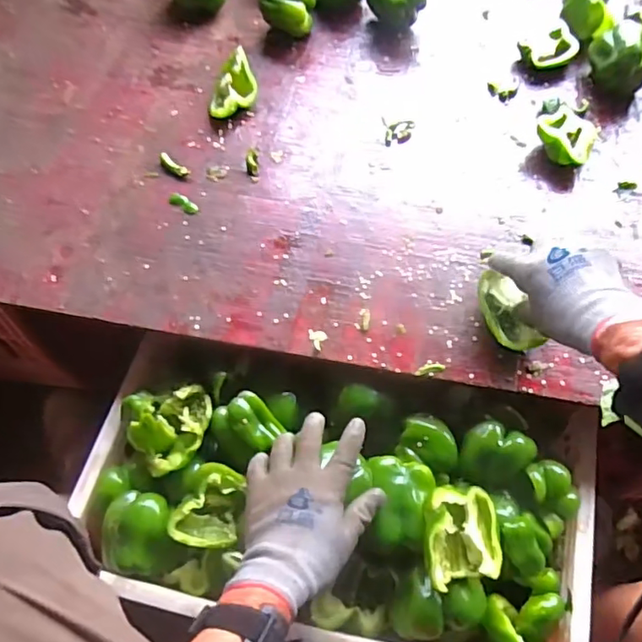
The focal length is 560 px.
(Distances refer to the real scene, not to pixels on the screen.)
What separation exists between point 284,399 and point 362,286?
0.147 metres

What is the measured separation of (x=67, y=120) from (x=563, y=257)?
2.013 ft

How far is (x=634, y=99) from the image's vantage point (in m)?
0.741

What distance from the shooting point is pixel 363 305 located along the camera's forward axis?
1.942ft

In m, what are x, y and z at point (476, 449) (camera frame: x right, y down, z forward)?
(0.155, 0.128, 0.536)

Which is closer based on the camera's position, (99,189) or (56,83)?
(99,189)

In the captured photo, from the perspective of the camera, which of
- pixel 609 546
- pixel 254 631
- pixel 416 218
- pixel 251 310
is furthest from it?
pixel 609 546

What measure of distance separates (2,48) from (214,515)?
67.9cm

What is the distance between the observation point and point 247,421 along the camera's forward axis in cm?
55.4

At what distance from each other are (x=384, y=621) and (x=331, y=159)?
522 millimetres

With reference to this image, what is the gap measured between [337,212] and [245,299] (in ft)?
0.509

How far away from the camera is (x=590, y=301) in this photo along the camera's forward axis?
0.422 meters

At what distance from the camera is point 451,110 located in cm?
73.3

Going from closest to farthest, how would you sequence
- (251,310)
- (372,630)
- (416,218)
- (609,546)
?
(372,630), (251,310), (416,218), (609,546)

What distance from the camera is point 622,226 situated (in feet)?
2.067

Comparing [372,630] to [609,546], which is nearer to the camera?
[372,630]

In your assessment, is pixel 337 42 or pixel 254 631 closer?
pixel 254 631

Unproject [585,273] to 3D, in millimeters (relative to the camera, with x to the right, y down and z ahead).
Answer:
(218, -39, 445)

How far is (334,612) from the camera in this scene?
1.684 ft

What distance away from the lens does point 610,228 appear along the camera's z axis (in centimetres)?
62.7

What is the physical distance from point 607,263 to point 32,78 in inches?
28.75

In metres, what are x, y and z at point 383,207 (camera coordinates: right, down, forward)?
(0.075, -0.133, 0.662)

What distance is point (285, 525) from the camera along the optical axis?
1.510 ft
